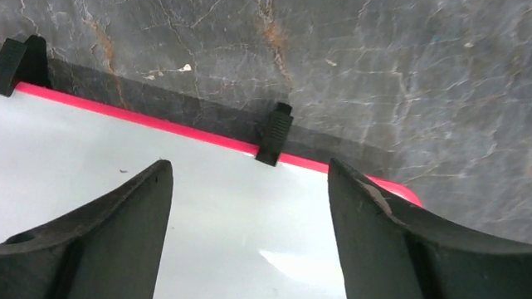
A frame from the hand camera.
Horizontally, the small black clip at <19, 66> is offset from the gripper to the left.
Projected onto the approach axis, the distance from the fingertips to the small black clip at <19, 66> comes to 0.07m.
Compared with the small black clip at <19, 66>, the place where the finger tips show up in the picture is lower.
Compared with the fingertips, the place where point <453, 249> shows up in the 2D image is lower.
